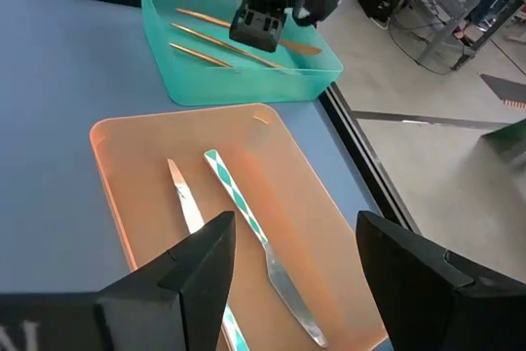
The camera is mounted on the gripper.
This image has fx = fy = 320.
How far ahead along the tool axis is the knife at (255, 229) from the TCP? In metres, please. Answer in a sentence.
The forward offset of the knife at (255, 229) from the gripper's fingertips along the tool axis is 0.187m.

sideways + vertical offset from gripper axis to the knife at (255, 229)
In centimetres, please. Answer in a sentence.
The sideways and vertical offset from the gripper's axis to the knife at (255, 229) is 2.9cm left and 10.9cm down.

